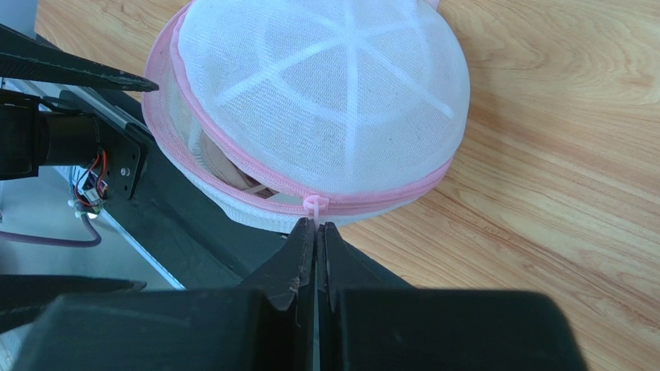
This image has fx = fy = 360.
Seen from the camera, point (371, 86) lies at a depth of 17cm.
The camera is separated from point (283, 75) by 16cm.
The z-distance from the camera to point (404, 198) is 16cm.
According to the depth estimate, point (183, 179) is 37cm from the camera.
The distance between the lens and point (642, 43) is 19cm.
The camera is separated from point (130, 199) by 42cm.
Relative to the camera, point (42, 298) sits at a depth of 13cm.
